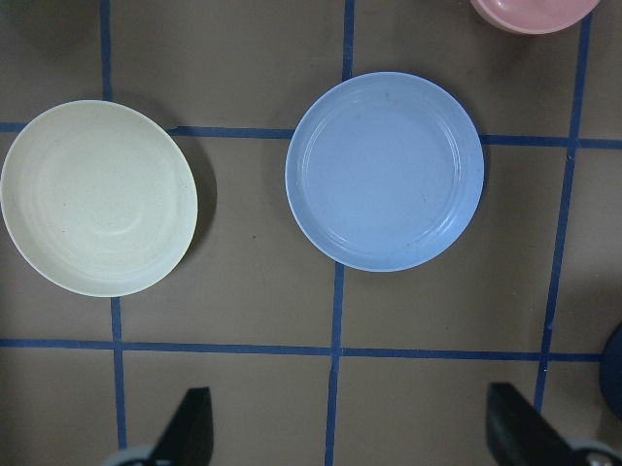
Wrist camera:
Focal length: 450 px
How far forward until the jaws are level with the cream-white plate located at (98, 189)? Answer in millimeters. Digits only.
326
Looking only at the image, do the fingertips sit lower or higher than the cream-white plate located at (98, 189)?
Lower
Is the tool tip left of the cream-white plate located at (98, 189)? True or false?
False
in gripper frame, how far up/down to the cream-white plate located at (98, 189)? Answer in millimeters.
up by 74
